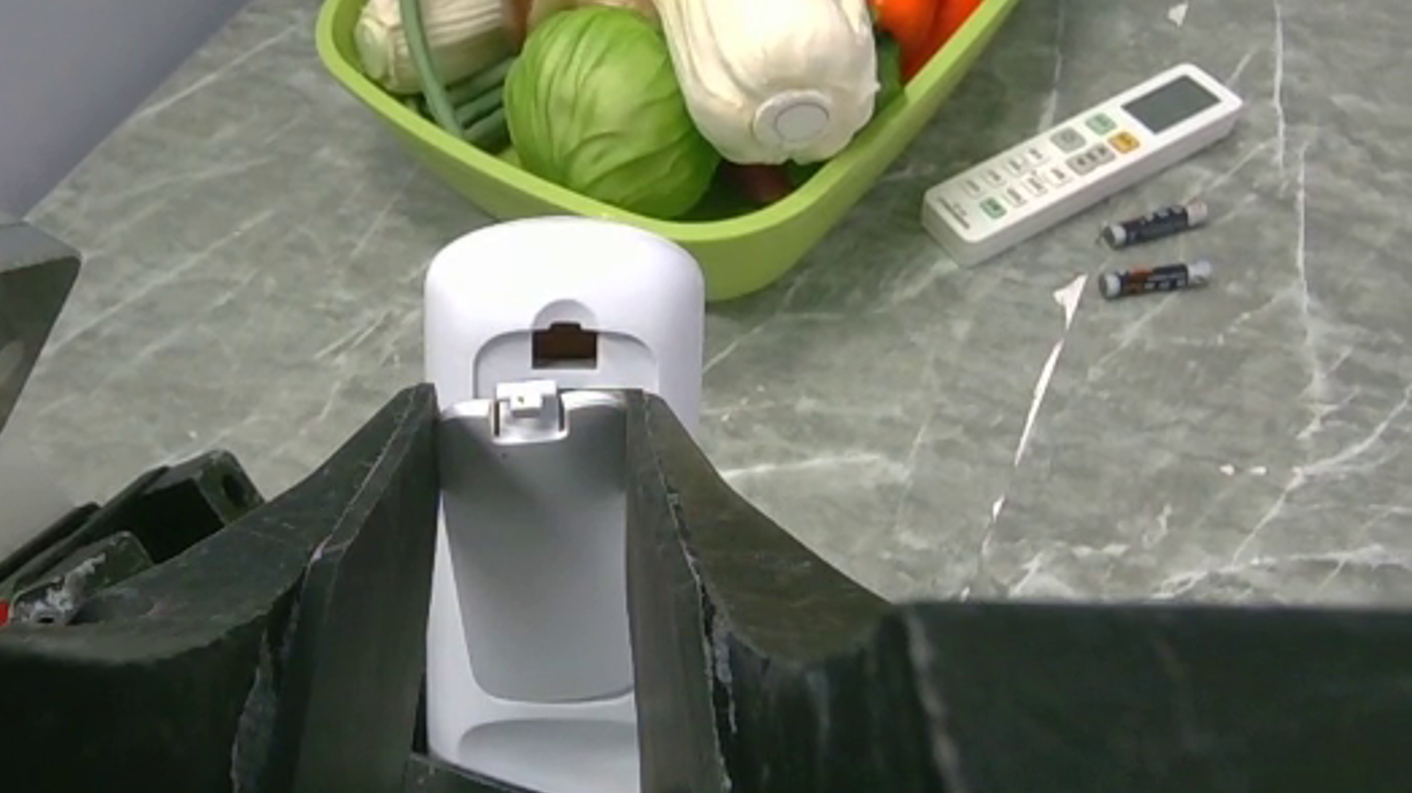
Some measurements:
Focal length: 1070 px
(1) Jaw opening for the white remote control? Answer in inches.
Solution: 1.5 inches
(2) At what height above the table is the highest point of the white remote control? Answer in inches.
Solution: 0.8 inches
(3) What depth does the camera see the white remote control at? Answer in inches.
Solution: 18.1 inches
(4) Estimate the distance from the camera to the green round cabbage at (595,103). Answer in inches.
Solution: 16.9 inches
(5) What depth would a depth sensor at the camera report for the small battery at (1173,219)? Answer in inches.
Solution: 17.9 inches
